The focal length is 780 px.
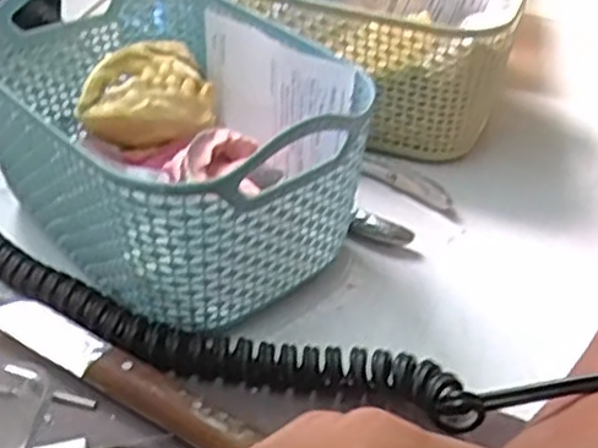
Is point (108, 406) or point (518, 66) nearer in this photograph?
point (108, 406)

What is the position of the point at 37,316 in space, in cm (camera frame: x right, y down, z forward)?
(-9.9, 3.5, 31.1)

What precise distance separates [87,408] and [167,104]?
13.9cm

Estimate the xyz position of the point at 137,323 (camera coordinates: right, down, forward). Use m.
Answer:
(-0.060, 0.037, 0.302)

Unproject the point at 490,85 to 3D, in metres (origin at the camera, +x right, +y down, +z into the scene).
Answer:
(0.099, -0.071, 0.394)

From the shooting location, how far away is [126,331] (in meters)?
0.30

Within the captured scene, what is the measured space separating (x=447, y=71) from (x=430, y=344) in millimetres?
135

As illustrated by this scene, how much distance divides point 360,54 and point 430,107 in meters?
0.04

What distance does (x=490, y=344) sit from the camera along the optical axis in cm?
32.4

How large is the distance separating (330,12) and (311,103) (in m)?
0.06

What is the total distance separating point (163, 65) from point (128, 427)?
0.551ft

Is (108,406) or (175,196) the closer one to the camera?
(175,196)

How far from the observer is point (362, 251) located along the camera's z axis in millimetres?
361

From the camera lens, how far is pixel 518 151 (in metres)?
0.44

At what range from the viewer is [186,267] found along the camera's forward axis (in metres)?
0.28

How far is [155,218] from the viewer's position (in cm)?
26.7

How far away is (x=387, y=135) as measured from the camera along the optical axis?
409mm

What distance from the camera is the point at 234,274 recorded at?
29.4 centimetres

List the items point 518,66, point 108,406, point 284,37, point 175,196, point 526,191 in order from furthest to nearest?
point 518,66, point 526,191, point 284,37, point 108,406, point 175,196

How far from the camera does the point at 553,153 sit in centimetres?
43.7

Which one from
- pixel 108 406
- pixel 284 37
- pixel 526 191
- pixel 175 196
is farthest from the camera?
pixel 526 191

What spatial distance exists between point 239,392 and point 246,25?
16.8cm

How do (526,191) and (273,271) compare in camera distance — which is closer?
(273,271)
